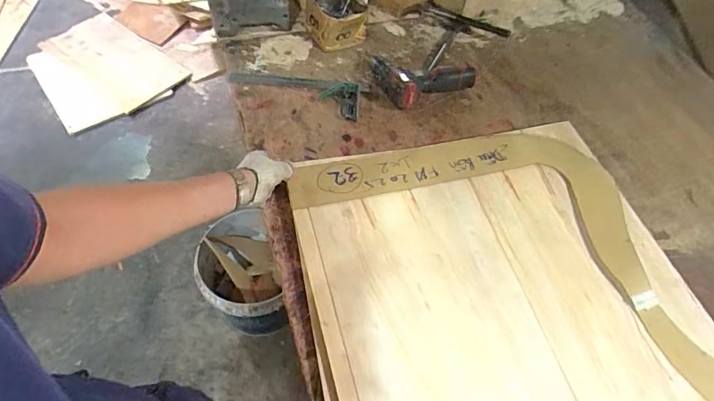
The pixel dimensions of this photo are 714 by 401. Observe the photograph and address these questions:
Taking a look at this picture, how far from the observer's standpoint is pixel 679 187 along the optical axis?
0.80m

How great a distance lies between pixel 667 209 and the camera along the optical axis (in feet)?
2.54

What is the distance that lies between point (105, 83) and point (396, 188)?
157.1 centimetres

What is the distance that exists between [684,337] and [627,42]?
0.67 metres

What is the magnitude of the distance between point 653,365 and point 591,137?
0.43 m

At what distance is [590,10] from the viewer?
3.384ft

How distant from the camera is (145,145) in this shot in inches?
64.05

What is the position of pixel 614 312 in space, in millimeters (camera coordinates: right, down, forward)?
(379, 165, 643)

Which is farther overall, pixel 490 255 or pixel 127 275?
pixel 127 275

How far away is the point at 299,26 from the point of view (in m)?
0.99

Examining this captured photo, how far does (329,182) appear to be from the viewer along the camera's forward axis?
0.74 m

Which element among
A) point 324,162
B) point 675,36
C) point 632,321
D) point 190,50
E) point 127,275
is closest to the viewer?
point 632,321

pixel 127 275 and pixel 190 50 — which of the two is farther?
pixel 190 50

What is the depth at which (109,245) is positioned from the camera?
1.479 feet

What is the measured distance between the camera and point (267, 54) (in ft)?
3.06

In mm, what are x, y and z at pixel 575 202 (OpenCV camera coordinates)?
(374, 3, 747)

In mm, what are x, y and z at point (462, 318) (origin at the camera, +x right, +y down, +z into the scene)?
(154, 172, 638)

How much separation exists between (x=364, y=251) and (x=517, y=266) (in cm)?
23.8

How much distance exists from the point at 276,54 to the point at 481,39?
0.44 metres

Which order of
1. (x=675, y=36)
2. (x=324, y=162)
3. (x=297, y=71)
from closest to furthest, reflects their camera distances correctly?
1. (x=324, y=162)
2. (x=297, y=71)
3. (x=675, y=36)

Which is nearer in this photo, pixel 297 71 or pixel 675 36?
pixel 297 71

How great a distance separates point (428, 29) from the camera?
3.197 feet

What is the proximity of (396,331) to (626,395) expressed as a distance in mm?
317
